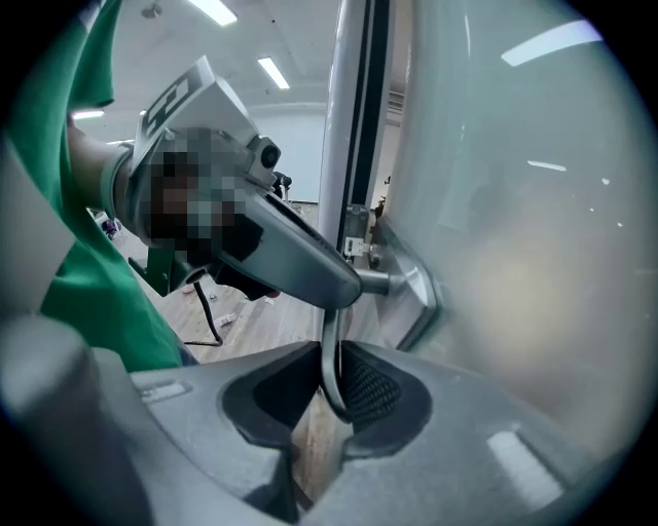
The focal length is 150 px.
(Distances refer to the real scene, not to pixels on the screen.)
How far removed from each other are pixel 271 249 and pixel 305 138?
4584mm

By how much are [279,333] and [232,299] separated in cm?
59.8

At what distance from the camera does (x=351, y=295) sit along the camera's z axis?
8.0 cm

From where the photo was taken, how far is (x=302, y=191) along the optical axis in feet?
13.27

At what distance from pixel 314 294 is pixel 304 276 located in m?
0.01

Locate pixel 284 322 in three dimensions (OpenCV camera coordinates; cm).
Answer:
(-37.5, 47.2, 117.6)

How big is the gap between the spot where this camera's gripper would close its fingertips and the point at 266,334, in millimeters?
1168

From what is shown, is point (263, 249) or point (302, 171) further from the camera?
point (302, 171)

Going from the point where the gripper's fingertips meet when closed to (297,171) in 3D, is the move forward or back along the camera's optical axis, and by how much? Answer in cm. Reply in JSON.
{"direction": "forward", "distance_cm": 362.1}

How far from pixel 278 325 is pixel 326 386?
47.16 inches

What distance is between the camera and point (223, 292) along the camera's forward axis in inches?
53.19

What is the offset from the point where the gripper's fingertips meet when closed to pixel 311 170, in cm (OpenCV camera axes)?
(-52.7, -254.8, 365.5)

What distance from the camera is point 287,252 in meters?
0.07

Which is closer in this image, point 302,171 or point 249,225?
point 249,225

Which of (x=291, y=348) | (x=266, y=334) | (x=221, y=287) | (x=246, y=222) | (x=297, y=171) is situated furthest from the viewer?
(x=297, y=171)

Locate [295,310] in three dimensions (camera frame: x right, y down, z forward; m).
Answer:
(-0.305, 0.409, 1.290)

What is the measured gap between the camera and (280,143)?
328.8 centimetres

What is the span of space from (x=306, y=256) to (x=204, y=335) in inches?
56.57

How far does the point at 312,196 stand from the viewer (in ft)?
13.62

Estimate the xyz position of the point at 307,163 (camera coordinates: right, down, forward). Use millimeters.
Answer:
(-609, -2632, 3668)

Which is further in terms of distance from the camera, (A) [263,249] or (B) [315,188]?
(B) [315,188]

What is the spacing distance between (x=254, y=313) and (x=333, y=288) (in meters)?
1.36

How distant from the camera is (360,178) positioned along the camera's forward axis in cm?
18.5

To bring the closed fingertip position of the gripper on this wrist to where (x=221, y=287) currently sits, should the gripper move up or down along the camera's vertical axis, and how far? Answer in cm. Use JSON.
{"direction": "down", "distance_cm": 19.1}

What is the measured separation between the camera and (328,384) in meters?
0.09

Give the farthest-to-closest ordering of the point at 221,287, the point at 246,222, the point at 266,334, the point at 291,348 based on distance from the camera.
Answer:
the point at 221,287 → the point at 266,334 → the point at 291,348 → the point at 246,222

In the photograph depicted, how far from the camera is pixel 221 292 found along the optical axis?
4.404ft
